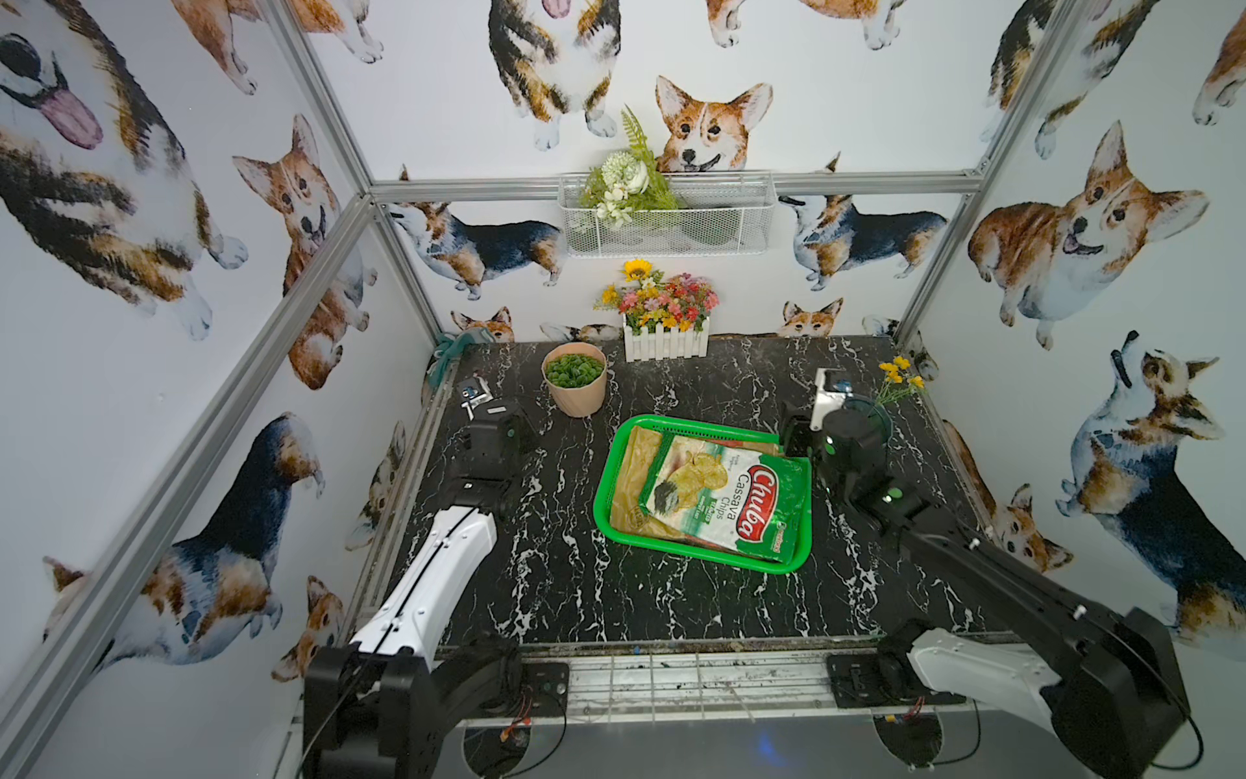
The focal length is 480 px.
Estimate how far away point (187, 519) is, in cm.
53.2
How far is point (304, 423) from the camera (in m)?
0.766
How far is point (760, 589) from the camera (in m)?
0.853
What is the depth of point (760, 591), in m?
0.850
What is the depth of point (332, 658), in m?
0.405
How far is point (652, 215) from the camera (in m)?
0.859
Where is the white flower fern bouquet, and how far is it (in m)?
(627, 184), 0.799 m
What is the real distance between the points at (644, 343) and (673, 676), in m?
0.682
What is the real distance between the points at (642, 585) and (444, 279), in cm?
80.3
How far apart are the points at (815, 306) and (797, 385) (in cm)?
21.6
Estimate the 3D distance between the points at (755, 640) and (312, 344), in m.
0.871
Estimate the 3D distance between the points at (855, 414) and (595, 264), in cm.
69.9
